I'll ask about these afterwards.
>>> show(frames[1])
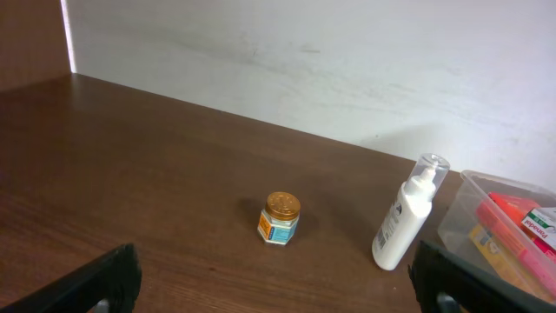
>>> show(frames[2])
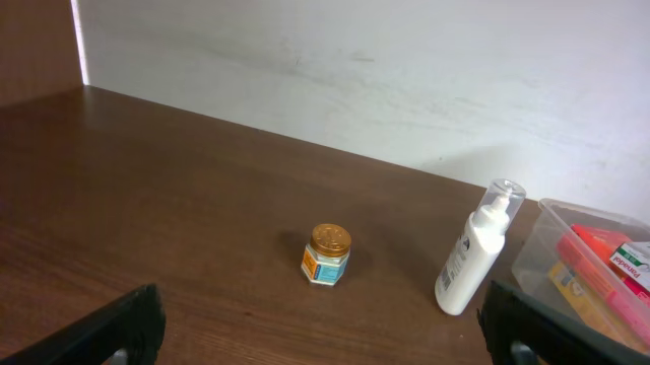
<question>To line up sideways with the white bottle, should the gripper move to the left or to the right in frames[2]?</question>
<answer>right</answer>
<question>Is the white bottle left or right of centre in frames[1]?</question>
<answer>right</answer>
